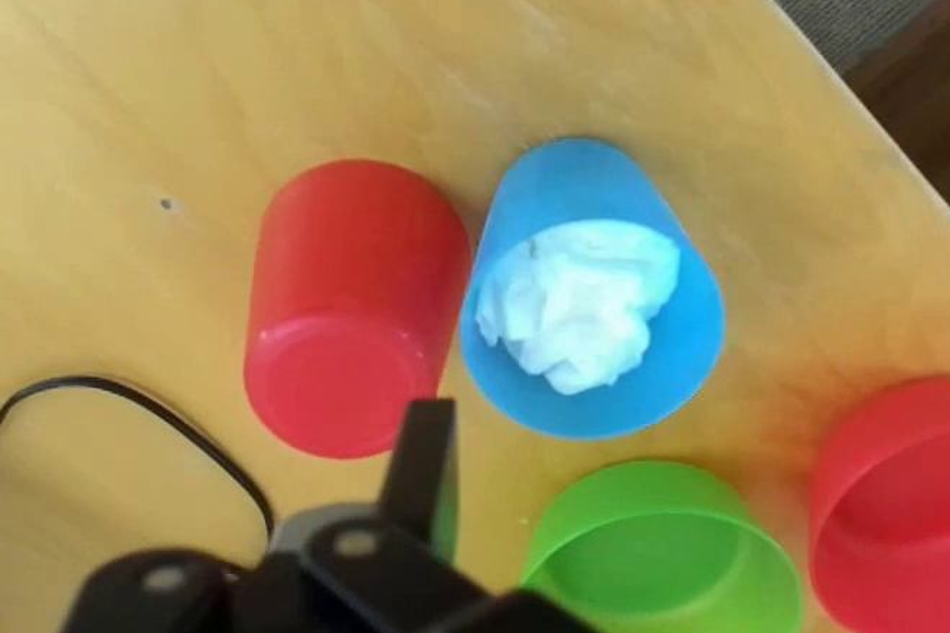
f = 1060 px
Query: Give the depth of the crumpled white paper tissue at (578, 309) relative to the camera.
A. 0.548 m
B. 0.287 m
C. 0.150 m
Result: B. 0.287 m
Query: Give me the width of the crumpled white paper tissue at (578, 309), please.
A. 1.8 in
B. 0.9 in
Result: A. 1.8 in
